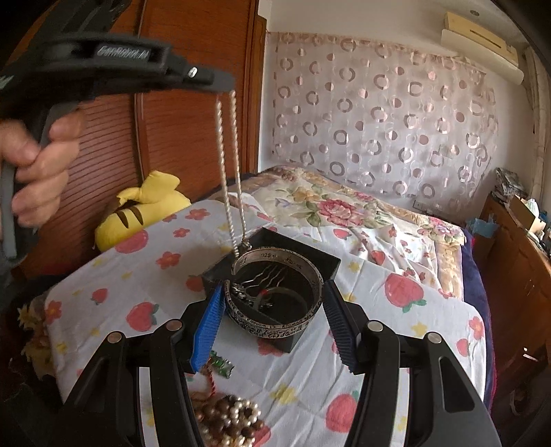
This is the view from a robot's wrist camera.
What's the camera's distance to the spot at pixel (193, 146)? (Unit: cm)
95.1cm
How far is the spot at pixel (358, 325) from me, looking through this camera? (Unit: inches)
3.0in
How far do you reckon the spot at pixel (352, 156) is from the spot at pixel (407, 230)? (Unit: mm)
1134mm
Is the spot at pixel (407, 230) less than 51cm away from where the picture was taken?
no
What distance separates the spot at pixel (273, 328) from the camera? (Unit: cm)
9.8cm
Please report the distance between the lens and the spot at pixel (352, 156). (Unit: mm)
1841mm
